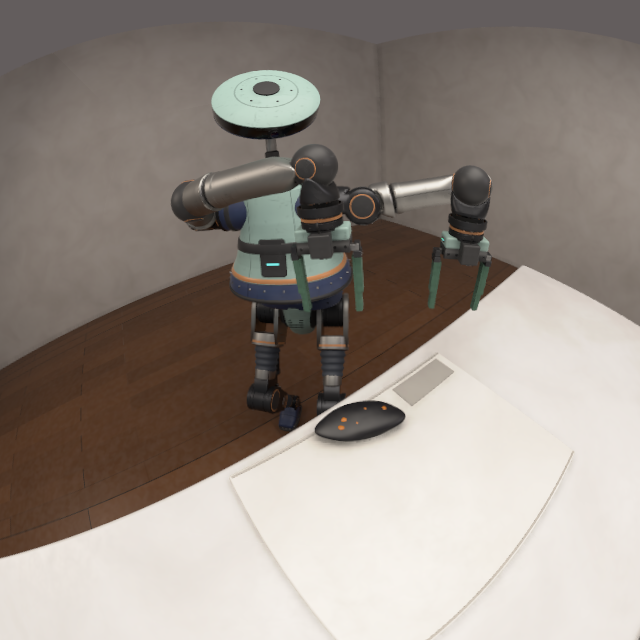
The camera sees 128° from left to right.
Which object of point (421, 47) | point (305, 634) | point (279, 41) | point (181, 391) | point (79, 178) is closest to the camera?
point (305, 634)

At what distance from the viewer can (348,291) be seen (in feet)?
8.340

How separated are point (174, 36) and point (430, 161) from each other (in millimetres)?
3413

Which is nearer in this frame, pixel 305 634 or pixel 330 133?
pixel 305 634

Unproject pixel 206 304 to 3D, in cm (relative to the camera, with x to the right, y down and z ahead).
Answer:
(-105.3, -14.4, 252.3)

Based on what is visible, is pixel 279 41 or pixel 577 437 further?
pixel 279 41

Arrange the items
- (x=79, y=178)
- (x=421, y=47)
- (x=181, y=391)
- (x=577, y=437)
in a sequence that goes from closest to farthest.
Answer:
(x=577, y=437)
(x=181, y=391)
(x=79, y=178)
(x=421, y=47)

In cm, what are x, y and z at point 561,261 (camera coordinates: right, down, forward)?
(265.7, -64.4, 233.1)

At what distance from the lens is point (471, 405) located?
1.951 ft

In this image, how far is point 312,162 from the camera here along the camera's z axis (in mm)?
335

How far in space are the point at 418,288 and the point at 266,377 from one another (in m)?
1.900

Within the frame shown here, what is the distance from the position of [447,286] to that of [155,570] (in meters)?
2.790

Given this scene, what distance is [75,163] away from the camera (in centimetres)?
170.1

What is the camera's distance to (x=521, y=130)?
2058 mm

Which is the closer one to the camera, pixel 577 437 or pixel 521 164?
pixel 577 437

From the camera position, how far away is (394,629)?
0.242 m

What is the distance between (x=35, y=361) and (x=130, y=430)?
1894 mm

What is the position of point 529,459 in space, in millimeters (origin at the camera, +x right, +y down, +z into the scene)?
(449, 299, 450)

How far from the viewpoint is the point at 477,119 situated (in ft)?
7.880

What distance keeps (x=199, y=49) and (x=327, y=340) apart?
3.173m

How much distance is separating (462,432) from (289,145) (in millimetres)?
3428

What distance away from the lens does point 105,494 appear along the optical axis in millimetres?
1027

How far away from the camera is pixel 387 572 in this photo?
33.0 centimetres
